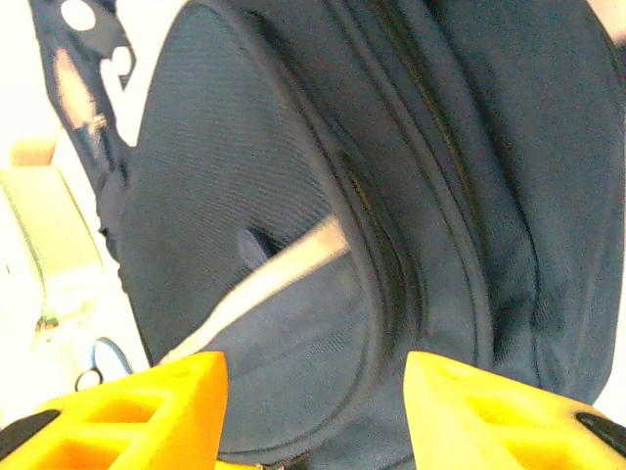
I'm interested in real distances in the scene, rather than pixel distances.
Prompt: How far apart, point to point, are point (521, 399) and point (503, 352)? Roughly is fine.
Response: ~11 centimetres.

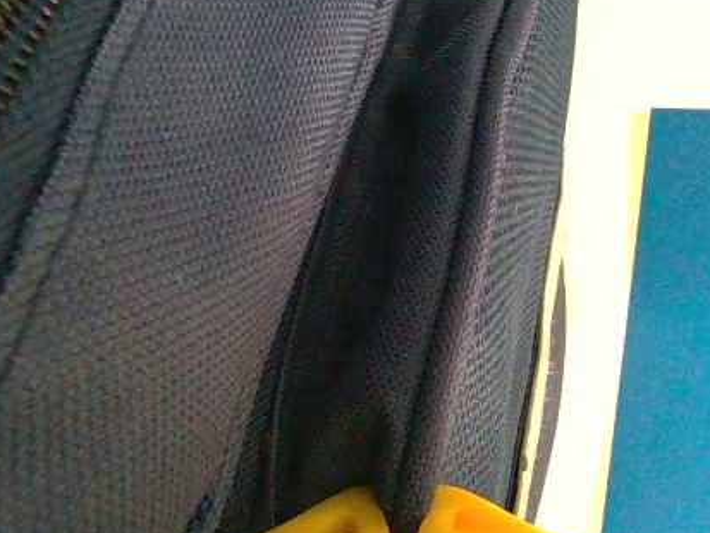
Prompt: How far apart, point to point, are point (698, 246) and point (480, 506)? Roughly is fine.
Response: ~57 centimetres.

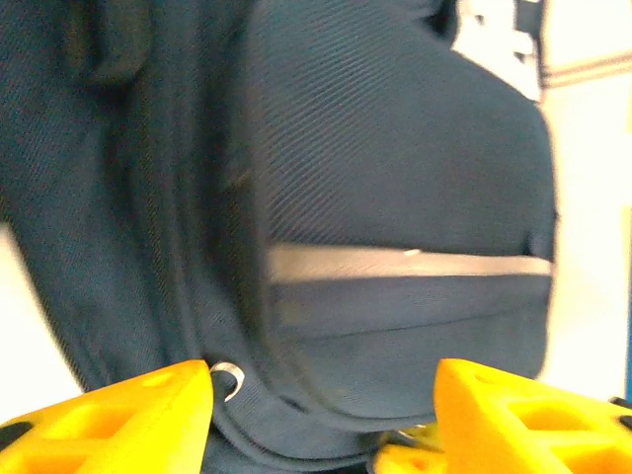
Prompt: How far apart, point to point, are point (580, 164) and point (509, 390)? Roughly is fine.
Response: ~75 centimetres.

